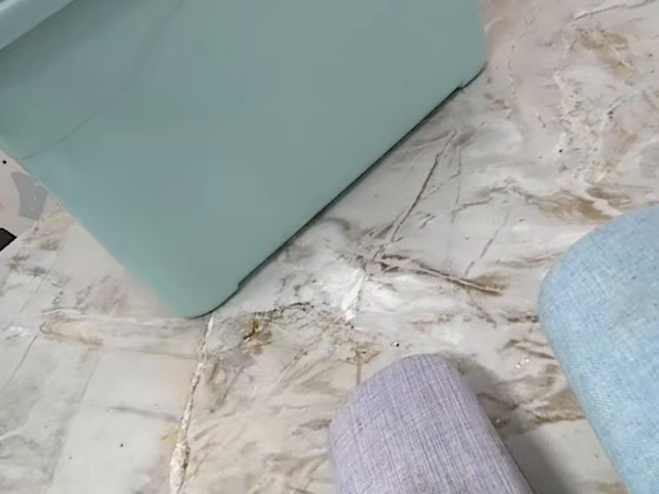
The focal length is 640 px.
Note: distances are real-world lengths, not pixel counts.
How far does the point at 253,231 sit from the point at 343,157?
0.068m

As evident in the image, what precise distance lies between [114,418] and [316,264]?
0.445ft

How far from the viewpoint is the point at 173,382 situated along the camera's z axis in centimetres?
35.1

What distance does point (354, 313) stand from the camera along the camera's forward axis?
0.326 m

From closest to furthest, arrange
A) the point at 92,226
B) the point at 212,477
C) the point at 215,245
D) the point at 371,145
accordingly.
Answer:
the point at 212,477, the point at 92,226, the point at 215,245, the point at 371,145

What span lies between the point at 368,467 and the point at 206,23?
0.673 ft

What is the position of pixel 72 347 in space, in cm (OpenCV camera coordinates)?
(-16.2, 6.2, 42.3)

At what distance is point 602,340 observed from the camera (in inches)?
7.05

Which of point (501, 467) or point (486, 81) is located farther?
point (486, 81)

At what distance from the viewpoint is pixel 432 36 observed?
1.292 ft

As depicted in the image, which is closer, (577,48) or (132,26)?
(132,26)

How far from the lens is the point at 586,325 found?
186 mm

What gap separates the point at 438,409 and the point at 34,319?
1.158 feet

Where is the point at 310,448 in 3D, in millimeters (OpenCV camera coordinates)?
(-7, 84, 278)

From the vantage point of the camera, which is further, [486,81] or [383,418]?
[486,81]

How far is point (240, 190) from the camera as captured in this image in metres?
0.356

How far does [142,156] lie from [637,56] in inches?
11.07

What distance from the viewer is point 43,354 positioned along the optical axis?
434mm

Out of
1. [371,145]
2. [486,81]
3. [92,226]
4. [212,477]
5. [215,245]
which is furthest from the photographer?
[486,81]

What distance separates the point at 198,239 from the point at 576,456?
22.2 centimetres

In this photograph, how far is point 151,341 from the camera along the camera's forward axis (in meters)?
0.388

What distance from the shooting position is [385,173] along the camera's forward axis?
0.402 metres

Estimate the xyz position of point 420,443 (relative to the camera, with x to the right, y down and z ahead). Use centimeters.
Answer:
(3.2, 6.3, 21.2)
